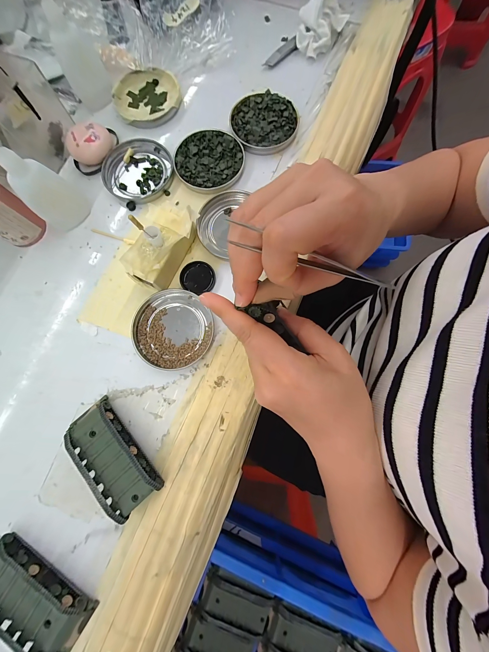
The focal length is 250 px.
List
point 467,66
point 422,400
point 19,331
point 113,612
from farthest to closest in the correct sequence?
point 467,66 > point 19,331 > point 113,612 > point 422,400

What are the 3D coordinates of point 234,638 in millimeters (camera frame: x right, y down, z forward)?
(-13, 421, 331)

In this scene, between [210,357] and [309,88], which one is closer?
[210,357]

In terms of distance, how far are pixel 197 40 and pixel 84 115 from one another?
0.166m

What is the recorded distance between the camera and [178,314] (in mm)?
253

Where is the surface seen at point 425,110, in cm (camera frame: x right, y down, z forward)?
(87.0, -103.2, 117.6)

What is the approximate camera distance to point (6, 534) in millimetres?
215

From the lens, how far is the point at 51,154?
28.0cm

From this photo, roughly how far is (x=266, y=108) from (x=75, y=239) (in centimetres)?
26.6

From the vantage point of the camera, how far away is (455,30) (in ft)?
3.988

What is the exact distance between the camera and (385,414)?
181 mm

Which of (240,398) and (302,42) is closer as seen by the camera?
(240,398)

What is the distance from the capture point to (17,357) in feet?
0.818

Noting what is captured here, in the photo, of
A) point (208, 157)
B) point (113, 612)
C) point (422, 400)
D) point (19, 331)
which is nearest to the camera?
point (422, 400)

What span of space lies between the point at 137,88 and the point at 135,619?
54.9 centimetres

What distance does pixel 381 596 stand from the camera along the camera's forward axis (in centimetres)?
22.2

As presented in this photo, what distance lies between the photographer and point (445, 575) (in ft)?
0.517

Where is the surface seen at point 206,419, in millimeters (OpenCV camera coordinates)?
(-36, 88, 230)

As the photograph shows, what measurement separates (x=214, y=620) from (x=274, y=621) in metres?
0.083

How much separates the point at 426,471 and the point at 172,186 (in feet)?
1.120

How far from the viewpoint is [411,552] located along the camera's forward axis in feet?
0.688

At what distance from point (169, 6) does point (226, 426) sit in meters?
0.497
